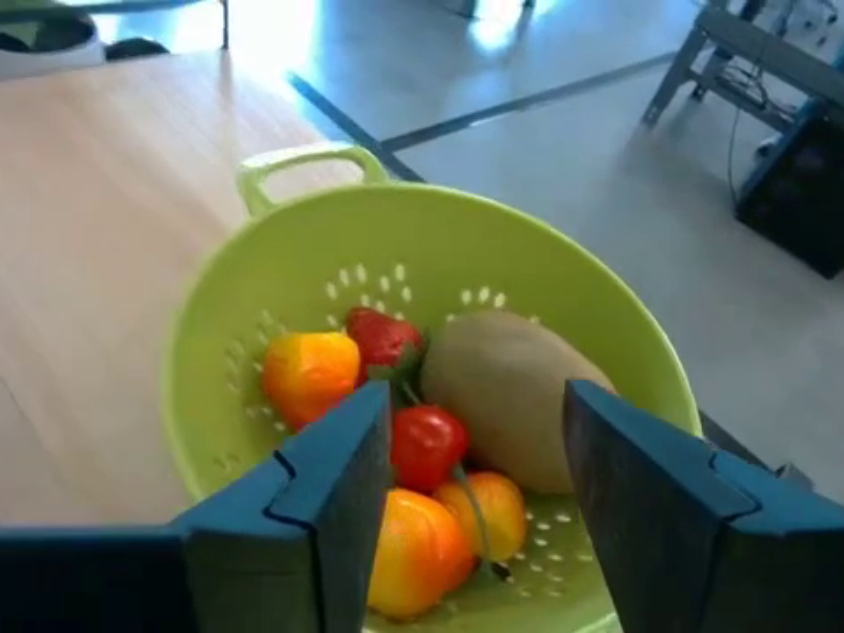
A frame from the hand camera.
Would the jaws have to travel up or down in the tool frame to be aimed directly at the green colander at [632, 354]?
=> You'd move down.
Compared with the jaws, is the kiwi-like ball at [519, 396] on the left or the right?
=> Easy: right.
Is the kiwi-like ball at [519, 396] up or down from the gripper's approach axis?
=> It's down.
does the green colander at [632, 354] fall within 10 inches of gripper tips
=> Yes.
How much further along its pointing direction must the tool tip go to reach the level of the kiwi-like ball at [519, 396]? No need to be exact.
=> Estimated 2 inches.
